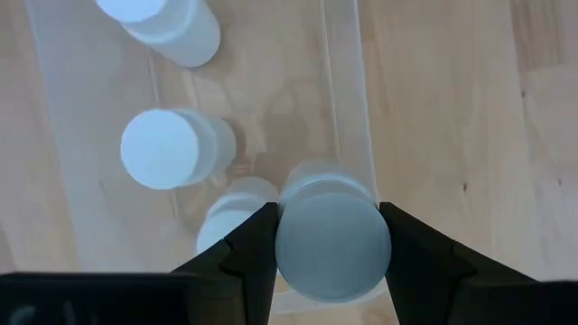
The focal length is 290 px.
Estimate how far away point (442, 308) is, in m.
0.062
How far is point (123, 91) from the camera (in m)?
0.207
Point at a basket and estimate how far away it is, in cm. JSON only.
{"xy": [348, 108], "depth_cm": 21.2}
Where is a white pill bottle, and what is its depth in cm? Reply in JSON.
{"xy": [332, 236], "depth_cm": 9.2}
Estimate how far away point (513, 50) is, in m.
0.212
